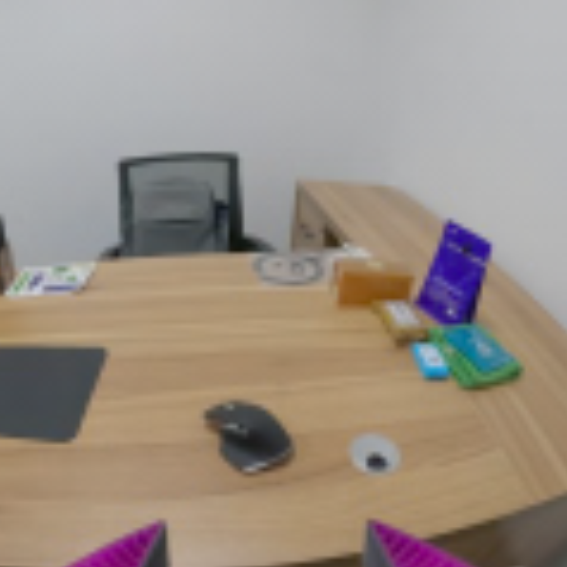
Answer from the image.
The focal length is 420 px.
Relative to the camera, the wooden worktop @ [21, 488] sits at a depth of 38.6 cm.
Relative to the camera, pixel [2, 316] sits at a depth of 71.1 cm.
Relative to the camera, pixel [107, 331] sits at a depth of 69.0 cm.
